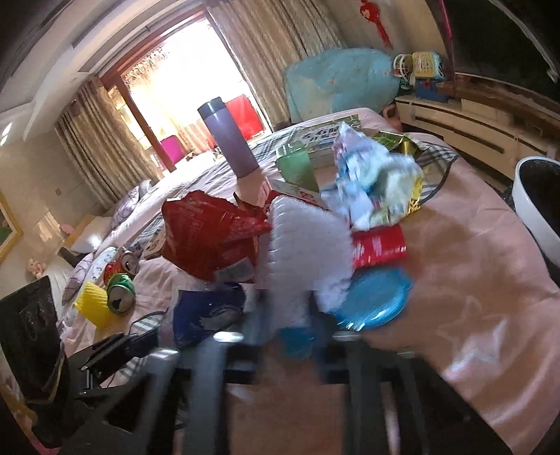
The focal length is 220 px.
Q1. Which one is more distant from the lens: the point at 106,208 or the spot at 308,252?
A1. the point at 106,208

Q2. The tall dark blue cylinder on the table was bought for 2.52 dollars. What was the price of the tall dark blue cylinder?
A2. 2.52 dollars

Q3. What distance separates the point at 252,105 from the camera in millimetres?
A3. around 2712 mm

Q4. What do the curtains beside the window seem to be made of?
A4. They seem to be made of fabric.

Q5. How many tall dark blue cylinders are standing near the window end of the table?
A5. One

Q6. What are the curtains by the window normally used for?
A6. They are normally used to cover the window and block light or give privacy.

Q7. How far away does the point at 432,223 sit from the point where this was shot in millimetres?
A7. around 151 mm

